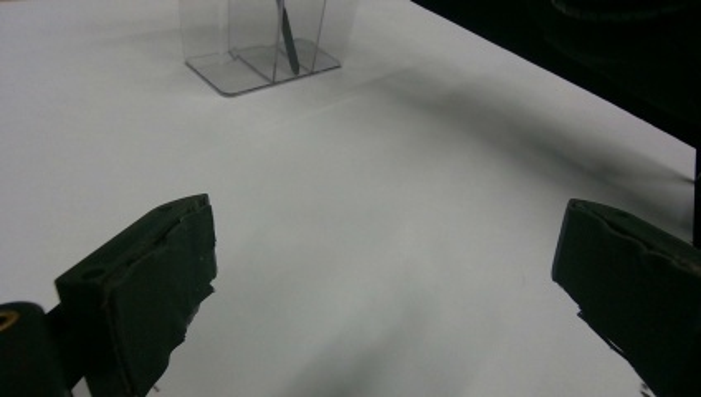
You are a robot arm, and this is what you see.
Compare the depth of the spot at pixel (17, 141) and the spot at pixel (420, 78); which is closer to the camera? spot at pixel (17, 141)
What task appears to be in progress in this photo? The task is not certain, but the open, empty gripper may be about to pick something up or may have just released it.
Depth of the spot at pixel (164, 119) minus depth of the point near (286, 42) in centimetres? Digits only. -3.8
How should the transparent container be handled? It should be gripped gently and kept upright so that it does not crack or spill its contents.
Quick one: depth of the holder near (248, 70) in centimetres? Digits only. 26.2
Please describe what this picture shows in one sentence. The picture shows two dark gripper jaws held apart over a white surface, with a clear divided container holding a slender dark item near the top edge and a large dark shape at the upper right.
